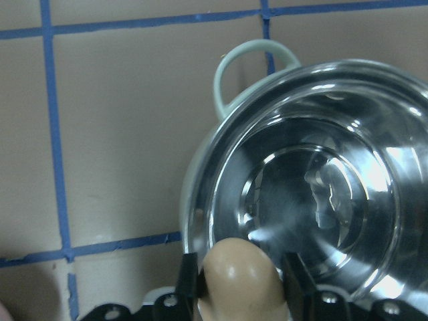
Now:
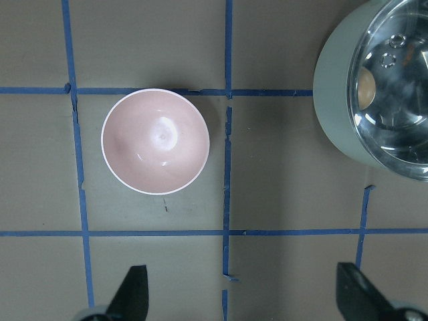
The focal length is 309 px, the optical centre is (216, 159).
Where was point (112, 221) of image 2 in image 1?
out of view
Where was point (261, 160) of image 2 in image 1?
out of view
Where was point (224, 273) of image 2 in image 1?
out of view
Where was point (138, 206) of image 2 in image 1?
out of view
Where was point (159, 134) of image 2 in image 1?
out of view
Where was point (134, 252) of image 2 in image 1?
out of view
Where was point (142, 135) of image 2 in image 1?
out of view
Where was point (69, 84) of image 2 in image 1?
out of view
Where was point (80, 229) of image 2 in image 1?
out of view
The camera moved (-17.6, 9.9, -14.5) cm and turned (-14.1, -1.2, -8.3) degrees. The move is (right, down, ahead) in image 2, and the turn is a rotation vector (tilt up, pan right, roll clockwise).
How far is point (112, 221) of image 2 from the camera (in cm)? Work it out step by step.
In image 1: out of view, so can't triangulate
Depth ≈ 52.6 cm
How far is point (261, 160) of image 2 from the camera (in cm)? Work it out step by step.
In image 1: out of view, so can't triangulate
Depth ≈ 51.2 cm
